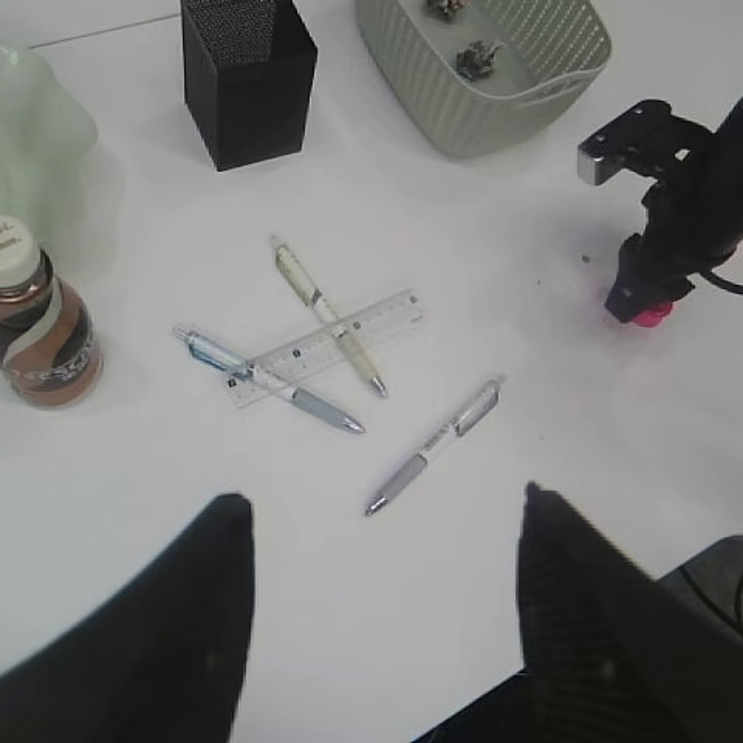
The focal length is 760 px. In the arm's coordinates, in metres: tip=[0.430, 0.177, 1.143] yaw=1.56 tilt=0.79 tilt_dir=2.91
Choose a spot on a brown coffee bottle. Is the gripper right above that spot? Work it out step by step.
Brown coffee bottle: at (37, 332)
Where the gripper would land: (244, 634)
Offset right in the picture ≈ -0.126 m
Offset up in the picture ≈ 0.145 m
Picture right, in the arm's axes = (cos(yaw), sin(yaw)) = (cos(1.56), sin(1.56)) = (0.011, 1.000)
Picture up, in the arm's axes = (-sin(yaw), cos(yaw)) = (-1.000, 0.011)
Move = offset right * picture right + offset up * picture up = -0.126 * (0.011, 1.000) + 0.145 * (-1.000, 0.011) = (-0.146, -0.124) m
Goal = tip + move = (0.430, 0.177) + (-0.146, -0.124) = (0.284, 0.053) m
Distance to move = sqrt((-0.146)^2 + (-0.124)^2) = 0.192 m
Lined up (within 0.02 m)? 0.192 >= 0.02, so no
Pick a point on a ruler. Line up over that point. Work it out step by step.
Ruler: at (299, 359)
Where the gripper would land: (244, 634)
Offset right in the picture ≈ 0.024 m
Offset up in the picture ≈ 0.181 m
Picture right, in the arm's axes = (cos(yaw), sin(yaw)) = (cos(1.56), sin(1.56)) = (0.011, 1.000)
Picture up, in the arm's axes = (-sin(yaw), cos(yaw)) = (-1.000, 0.011)
Move = offset right * picture right + offset up * picture up = 0.024 * (0.011, 1.000) + 0.181 * (-1.000, 0.011) = (-0.181, 0.026) m
Goal = tip + move = (0.430, 0.177) + (-0.181, 0.026) = (0.249, 0.203) m
Distance to move = sqrt((-0.181)^2 + 0.026^2) = 0.183 m
Lined up to begin with (within 0.02 m)? 0.183 >= 0.02, so no
